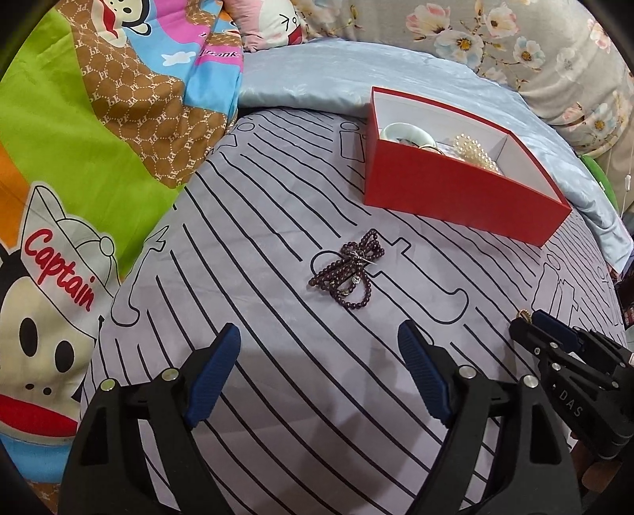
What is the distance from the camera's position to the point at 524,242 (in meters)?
0.198

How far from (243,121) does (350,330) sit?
1.020 feet

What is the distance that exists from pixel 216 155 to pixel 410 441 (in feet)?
1.021

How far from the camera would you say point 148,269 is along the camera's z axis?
153 millimetres

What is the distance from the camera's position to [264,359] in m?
0.132

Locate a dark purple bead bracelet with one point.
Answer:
[344,273]

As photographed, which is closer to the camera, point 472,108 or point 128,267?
point 128,267

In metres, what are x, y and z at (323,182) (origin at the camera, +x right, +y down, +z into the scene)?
(0.006, -0.071, 0.222)

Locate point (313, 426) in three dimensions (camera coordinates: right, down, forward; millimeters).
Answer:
(-2, 94, 112)

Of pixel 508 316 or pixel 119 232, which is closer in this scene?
pixel 508 316

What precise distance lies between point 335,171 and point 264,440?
231 mm

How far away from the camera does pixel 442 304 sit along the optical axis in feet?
0.516

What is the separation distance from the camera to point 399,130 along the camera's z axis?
0.260 meters

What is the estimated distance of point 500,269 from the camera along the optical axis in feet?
0.575

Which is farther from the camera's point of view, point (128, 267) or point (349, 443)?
point (128, 267)

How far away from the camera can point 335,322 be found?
14.8 cm

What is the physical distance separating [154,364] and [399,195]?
0.732ft

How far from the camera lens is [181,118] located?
0.282 meters

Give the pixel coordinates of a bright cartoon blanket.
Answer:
(79, 158)
